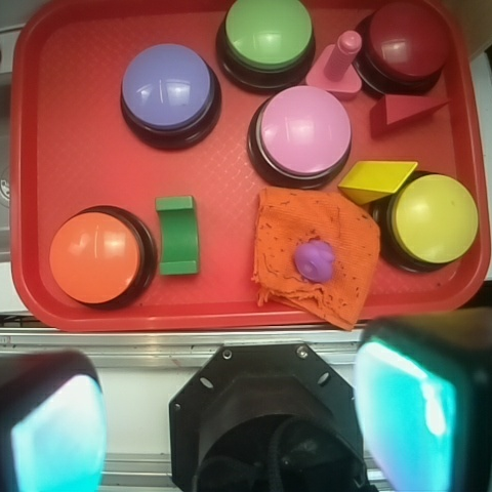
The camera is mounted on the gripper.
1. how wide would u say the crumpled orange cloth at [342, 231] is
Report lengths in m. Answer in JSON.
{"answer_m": 0.100}
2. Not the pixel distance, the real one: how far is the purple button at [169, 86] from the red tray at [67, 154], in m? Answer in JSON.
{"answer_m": 0.110}
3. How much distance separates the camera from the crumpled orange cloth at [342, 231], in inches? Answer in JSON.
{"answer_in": 10.5}
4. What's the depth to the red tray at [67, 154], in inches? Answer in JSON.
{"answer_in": 11.5}
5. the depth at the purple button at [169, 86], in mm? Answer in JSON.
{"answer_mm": 261}
